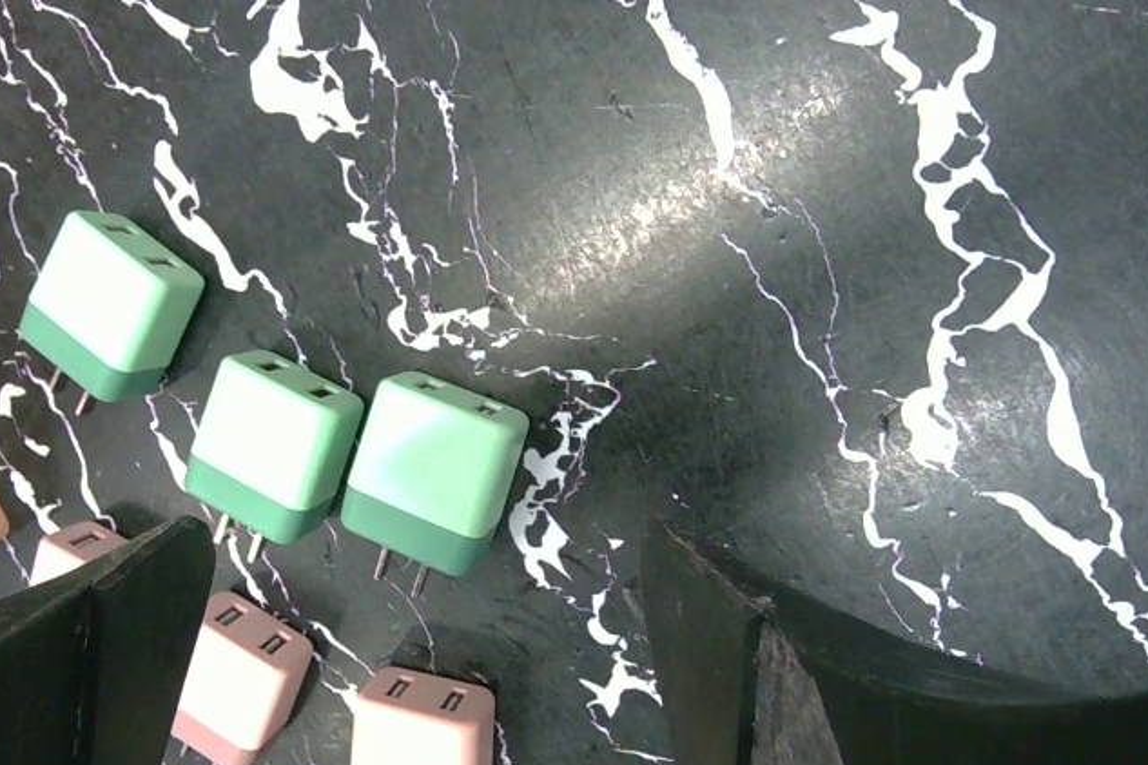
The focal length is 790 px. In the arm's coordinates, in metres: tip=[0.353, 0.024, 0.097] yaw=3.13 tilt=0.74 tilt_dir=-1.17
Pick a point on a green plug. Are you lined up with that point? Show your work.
Green plug: pixel (441, 443)
Where the gripper would land if lowered vertically: (512, 463)
Gap right in the picture ≈ -0.018 m
Gap up in the picture ≈ 0.005 m
Picture right, in the arm's axes = (cos(yaw), sin(yaw)) = (cos(3.13), sin(3.13)) = (-1.000, 0.012)
Picture up, in the arm's axes = (-sin(yaw), cos(yaw)) = (-0.012, -1.000)
Move = gap right · picture right + gap up · picture up = -0.018 · (-1.000, 0.012) + 0.005 · (-0.012, -1.000) = (0.018, -0.005) m
Target = tip + move = (0.353, 0.024) + (0.018, -0.005) = (0.371, 0.019) m
Length of the move = √(0.018² + (-0.005)²) = 0.019 m
Lined up (within 0.02 m)? 0.019 < 0.02, so yes
